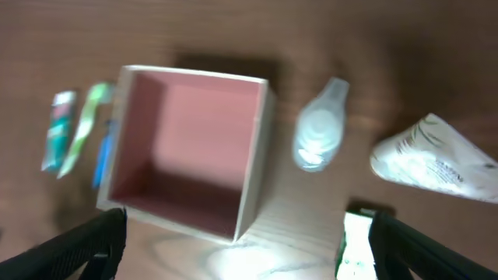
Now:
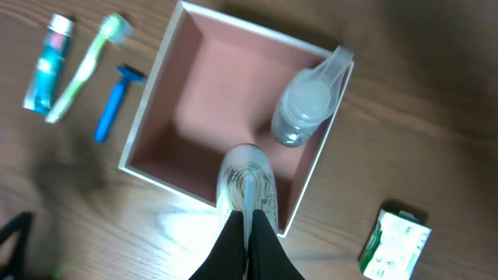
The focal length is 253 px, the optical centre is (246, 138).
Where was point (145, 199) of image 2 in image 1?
[139, 230]
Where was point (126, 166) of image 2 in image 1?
[106, 201]
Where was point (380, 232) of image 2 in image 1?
[345, 234]
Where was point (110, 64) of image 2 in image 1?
[102, 120]
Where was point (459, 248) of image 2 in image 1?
[437, 240]
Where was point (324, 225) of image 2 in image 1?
[296, 234]
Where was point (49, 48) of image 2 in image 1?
[56, 118]
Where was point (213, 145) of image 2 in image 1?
[188, 174]
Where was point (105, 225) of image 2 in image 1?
hidden
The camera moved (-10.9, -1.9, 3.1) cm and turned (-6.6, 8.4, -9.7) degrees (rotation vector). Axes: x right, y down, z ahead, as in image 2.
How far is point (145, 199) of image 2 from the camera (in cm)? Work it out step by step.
Same point in image 1: (139, 230)
Lens distortion: small
Without the rotation = (139, 230) rotated by (6.6, -8.4, 9.7) degrees = (84, 181)
Disparity in x = 84 - 145 = -61 px
Pixels from centre = 84 - 246 = -162 px
Depth = (focal length * move right - pixels from centre * move ahead) / disparity = (253 * (-10.9) - (-162) * 3.1) / (-61) = (-2757.7 - (-502.2)) / (-61) = -2255.5 / (-61) = 37.0 cm
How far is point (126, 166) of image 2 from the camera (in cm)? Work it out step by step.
Same point in image 1: (106, 201)
Lens distortion: small
Without the rotation = (106, 201) rotated by (6.6, -8.4, 9.7) degrees = (49, 146)
Disparity in x = 49 - 126 = -77 px
Pixels from centre = 49 - 246 = -197 px
Depth = (focal length * move right - pixels from centre * move ahead) / disparity = (253 * (-10.9) - (-197) * 3.1) / (-77) = (-2757.7 - (-610.7)) / (-77) = -2147 / (-77) = 27.9 cm
